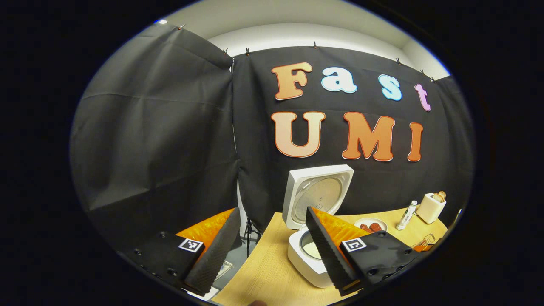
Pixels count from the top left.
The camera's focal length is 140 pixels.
* **the spot at pixel (305, 200) distance from lens:** 0.37 metres
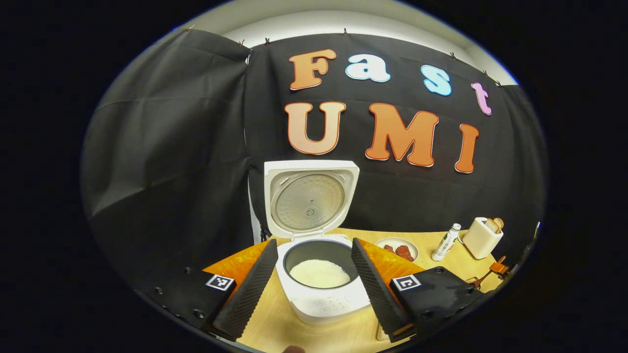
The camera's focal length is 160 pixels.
* **the spot at pixel (386, 272) distance from lens:** 0.08 metres
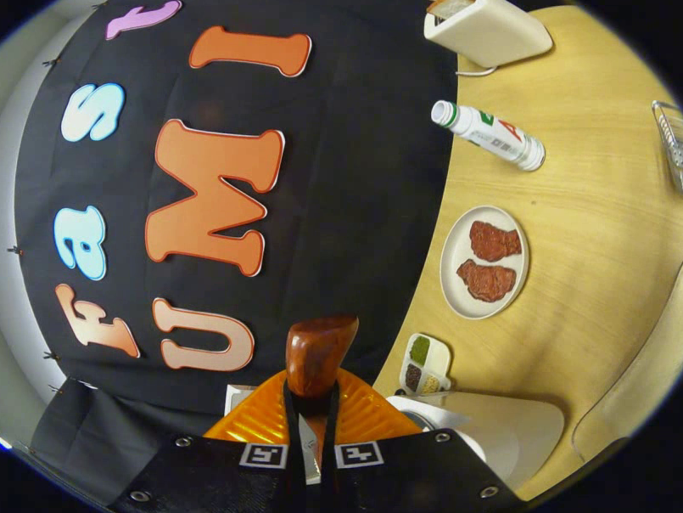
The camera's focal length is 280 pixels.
* **the spot at pixel (508, 188) distance from lens:** 0.39 metres
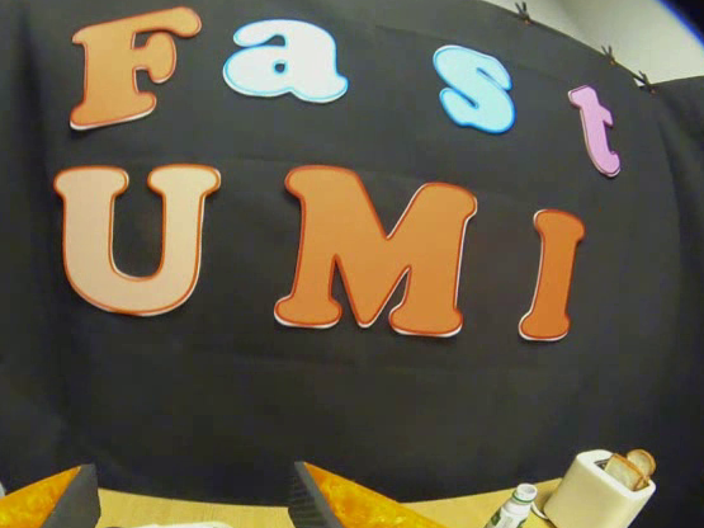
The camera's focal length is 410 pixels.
* **the spot at pixel (299, 343) distance from lens:** 0.69 metres
